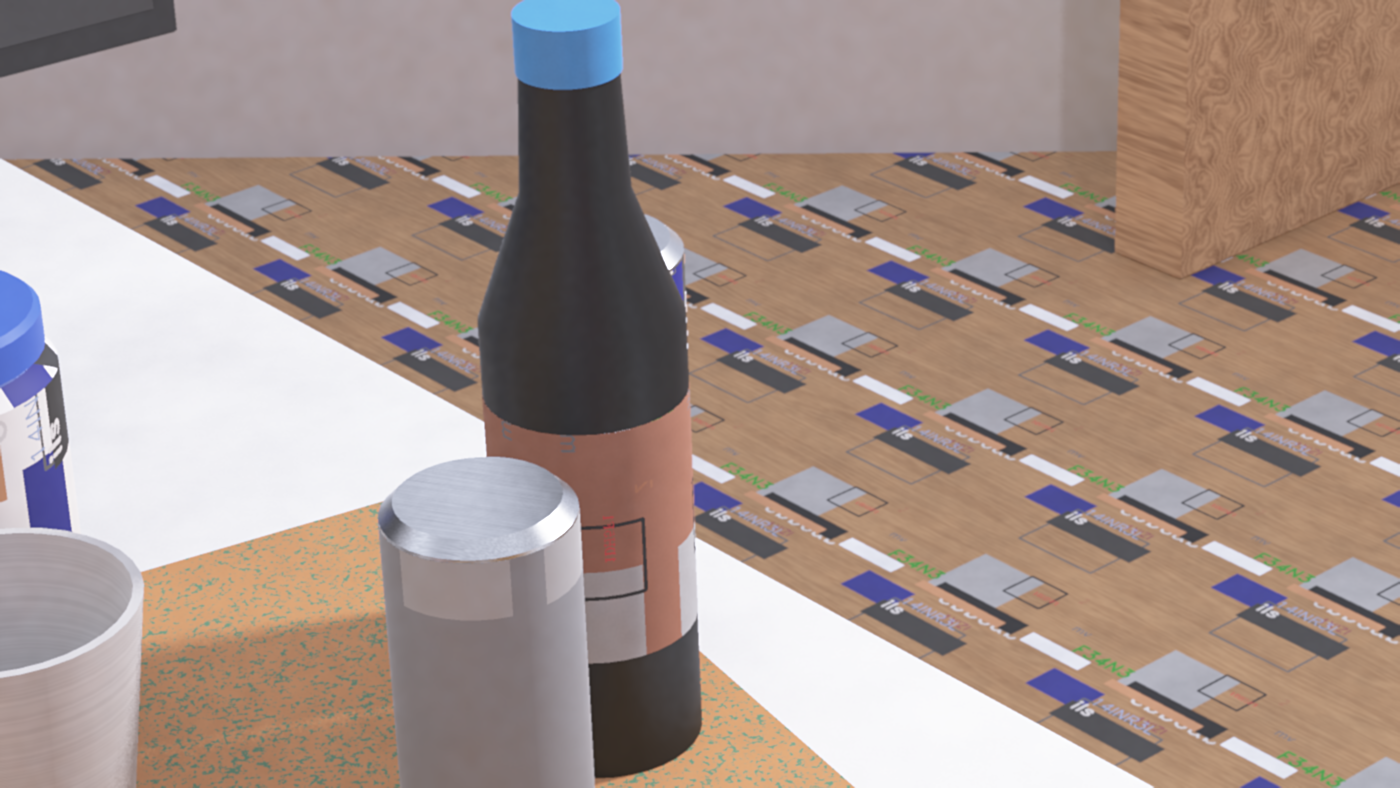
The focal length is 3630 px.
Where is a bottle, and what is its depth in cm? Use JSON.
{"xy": [599, 380], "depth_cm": 101.5}
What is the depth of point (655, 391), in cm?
102.6
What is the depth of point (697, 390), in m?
3.352
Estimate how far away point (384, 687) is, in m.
1.125
